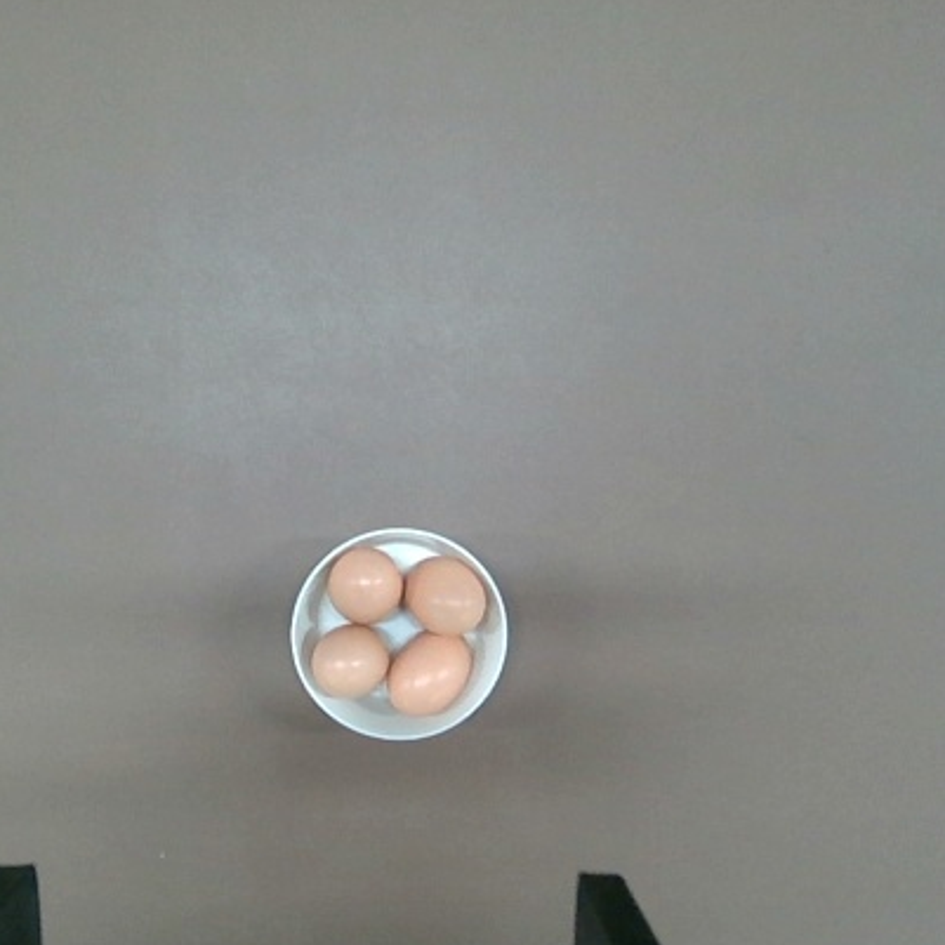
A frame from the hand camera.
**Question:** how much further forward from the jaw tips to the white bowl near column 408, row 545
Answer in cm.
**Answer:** roughly 37.1cm

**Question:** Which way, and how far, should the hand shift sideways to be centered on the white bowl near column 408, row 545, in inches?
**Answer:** right by 1.3in

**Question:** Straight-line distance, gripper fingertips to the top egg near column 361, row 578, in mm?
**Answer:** roughly 334mm

